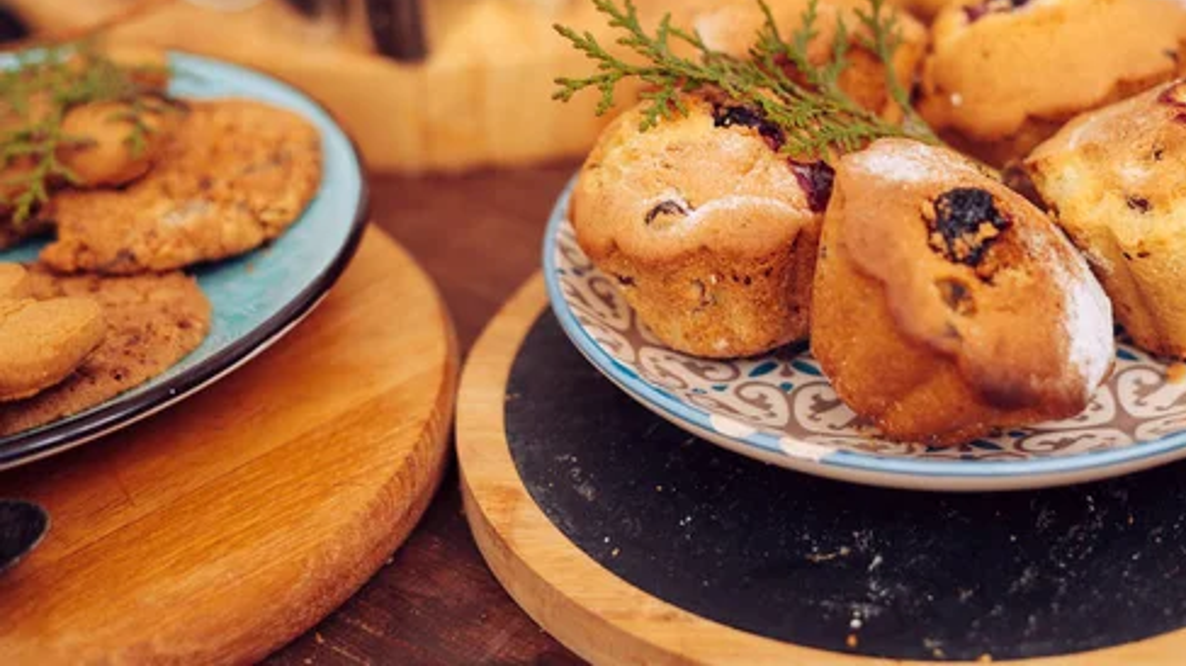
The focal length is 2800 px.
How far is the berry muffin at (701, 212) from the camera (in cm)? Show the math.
Endpoints: (567, 215), (823, 215)
Physical size ≈ 5.9 cm
Size in pixels = 823 − 567 = 256 px
Distance = focal length × physical size / size in pixels = 2800 × 5.9 / 256 = 64.5 cm
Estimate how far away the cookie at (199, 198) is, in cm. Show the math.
Endpoints: (54, 217), (322, 154)
Physical size ≈ 6.9 cm
Size in pixels = √((322 − 54)² + (217 − 154)²) = 275 px
Distance = focal length × physical size / size in pixels = 2800 × 6.9 / 275 = 70.3 cm
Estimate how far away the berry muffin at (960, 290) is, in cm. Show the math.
Endpoints: (808, 309), (1113, 309)
Physical size ≈ 6.7 cm
Size in pixels = 1113 − 808 = 305 px
Distance = focal length × physical size / size in pixels = 2800 × 6.7 / 305 = 61.5 cm
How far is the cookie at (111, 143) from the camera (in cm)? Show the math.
Endpoints: (55, 144), (168, 144)
Physical size ≈ 2.8 cm
Size in pixels = 168 − 55 = 113 px
Distance = focal length × physical size / size in pixels = 2800 × 2.8 / 113 = 69.4 cm
